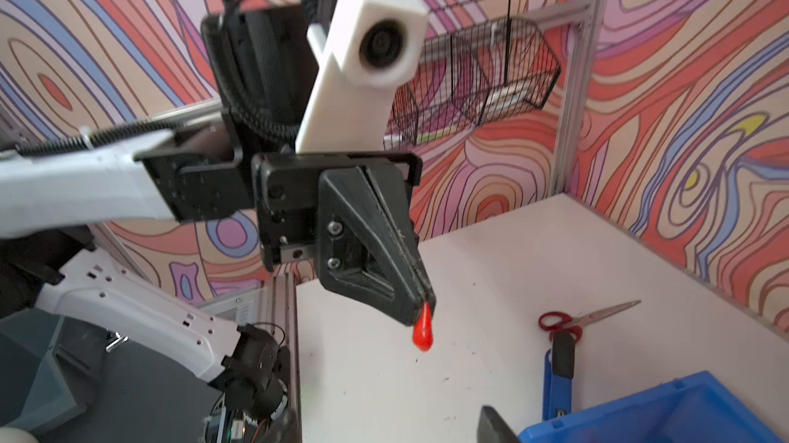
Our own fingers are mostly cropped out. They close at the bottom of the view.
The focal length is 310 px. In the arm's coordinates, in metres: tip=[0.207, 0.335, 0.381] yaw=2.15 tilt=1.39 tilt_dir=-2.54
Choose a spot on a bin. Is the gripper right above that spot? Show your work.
Bin: pixel (633, 417)
Where the gripper would land: below the picture
Offset right in the picture ≈ 0.225 m
Offset up in the picture ≈ 0.121 m
Picture right, in the arm's axes = (cos(yaw), sin(yaw)) = (cos(2.15), sin(2.15)) = (-0.547, 0.837)
Picture up, in the arm's axes = (-sin(yaw), cos(yaw)) = (-0.837, -0.547)
Move = offset right × picture right + offset up × picture up = 0.225 × (-0.547, 0.837) + 0.121 × (-0.837, -0.547) = (-0.224, 0.122) m
Goal = tip + move = (0.207, 0.335) + (-0.224, 0.122) = (-0.017, 0.457) m
Distance to move = √((-0.224)² + 0.122²) = 0.255 m
Lined up (within 0.02 m)? 0.255 ≥ 0.02, so no
